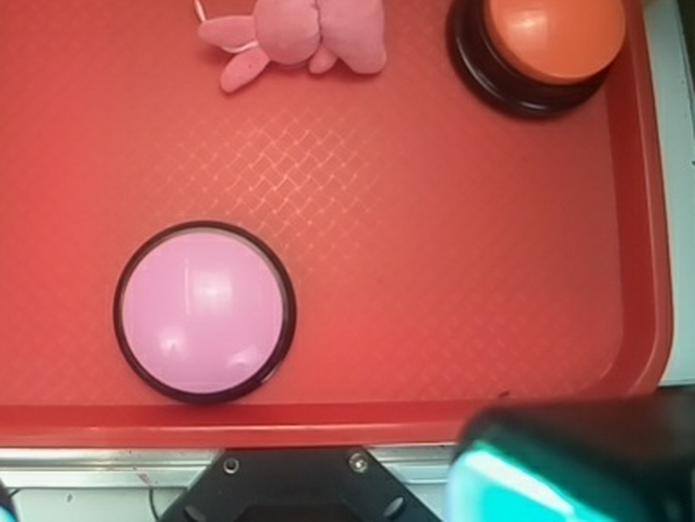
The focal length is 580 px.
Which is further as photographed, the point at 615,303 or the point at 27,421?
the point at 615,303

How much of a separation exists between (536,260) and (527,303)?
2.3cm

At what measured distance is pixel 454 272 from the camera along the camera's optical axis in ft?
0.984

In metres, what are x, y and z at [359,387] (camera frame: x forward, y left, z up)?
(0.284, -0.007, -0.062)

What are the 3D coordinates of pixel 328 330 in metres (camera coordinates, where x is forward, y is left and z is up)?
(0.284, 0.009, -0.034)

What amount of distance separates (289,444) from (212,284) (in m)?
0.083

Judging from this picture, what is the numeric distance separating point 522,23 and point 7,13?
25.5 cm

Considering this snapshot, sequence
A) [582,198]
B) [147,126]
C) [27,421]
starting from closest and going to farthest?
[27,421]
[147,126]
[582,198]

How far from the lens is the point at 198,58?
0.287 meters

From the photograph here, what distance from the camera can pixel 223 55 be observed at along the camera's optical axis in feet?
0.951

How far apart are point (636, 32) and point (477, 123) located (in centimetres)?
9.6

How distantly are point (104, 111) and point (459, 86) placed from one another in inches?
7.15

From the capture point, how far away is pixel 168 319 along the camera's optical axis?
0.782ft

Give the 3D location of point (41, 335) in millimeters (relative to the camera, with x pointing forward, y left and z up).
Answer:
(255, 145, -35)

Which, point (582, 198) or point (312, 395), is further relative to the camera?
point (582, 198)

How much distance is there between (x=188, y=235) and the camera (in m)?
0.245

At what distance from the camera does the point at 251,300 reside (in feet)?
0.808

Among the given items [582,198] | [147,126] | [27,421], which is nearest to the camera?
[27,421]

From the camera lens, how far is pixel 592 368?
1.008 feet

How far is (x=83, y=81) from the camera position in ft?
0.899

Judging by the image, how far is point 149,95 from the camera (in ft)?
0.918

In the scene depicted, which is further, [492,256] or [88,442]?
[492,256]

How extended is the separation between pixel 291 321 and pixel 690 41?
0.894 feet
